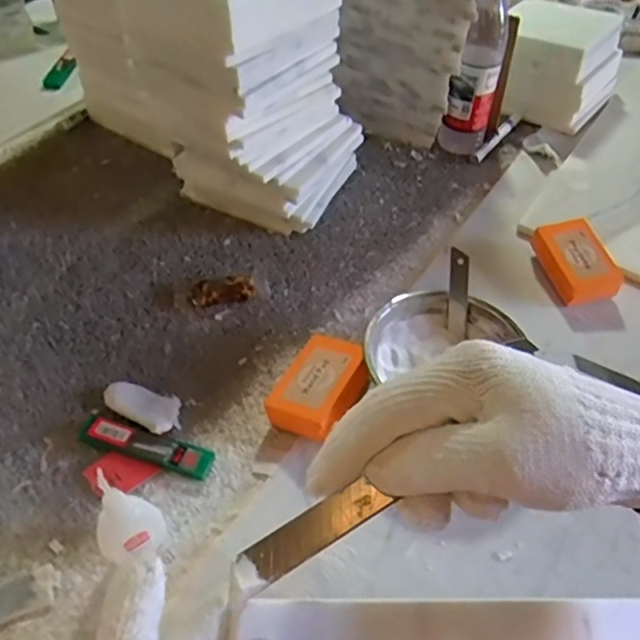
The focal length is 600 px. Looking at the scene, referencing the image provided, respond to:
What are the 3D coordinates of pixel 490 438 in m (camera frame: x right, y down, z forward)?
(0.065, 0.045, 0.222)

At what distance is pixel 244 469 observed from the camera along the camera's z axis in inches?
19.79

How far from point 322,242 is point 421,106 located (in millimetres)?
267

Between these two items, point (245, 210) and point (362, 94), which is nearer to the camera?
point (245, 210)

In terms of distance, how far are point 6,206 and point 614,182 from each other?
762mm

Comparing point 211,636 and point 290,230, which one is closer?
point 211,636

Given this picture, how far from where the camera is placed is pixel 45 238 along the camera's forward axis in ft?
2.269

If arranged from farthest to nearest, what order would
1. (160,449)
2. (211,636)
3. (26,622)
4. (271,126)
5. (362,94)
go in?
(362,94)
(271,126)
(160,449)
(26,622)
(211,636)

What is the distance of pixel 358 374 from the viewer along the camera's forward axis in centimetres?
51.7

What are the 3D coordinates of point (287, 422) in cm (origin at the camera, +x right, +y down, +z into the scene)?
(-2.7, 8.7, 51.0)

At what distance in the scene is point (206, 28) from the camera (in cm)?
53.3

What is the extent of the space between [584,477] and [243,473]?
0.333 meters

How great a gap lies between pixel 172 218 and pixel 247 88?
0.217m

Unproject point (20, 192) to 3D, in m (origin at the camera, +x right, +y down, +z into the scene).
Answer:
(-0.362, -0.154, 0.744)

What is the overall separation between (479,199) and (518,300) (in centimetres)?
18.3

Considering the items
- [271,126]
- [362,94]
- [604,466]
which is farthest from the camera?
[362,94]

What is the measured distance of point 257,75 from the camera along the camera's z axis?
571 mm

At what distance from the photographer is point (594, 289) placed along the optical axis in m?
0.618

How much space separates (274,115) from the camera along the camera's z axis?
24.72 inches

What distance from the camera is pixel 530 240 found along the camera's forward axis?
689mm

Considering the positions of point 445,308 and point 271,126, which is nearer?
point 445,308

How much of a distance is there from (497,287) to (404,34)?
0.353 metres

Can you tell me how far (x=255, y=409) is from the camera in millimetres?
545
